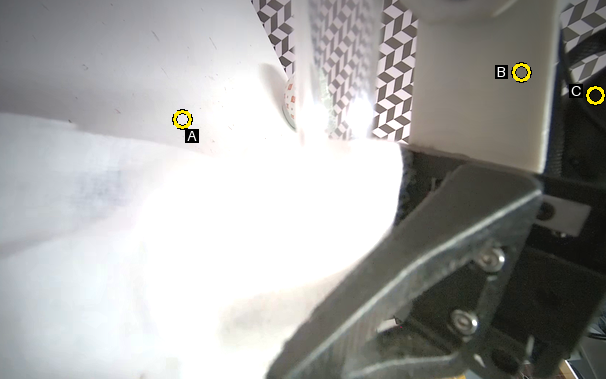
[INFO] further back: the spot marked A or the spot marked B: the spot marked A
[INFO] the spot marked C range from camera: 10.7 cm
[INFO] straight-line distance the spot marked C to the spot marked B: 7.7 cm
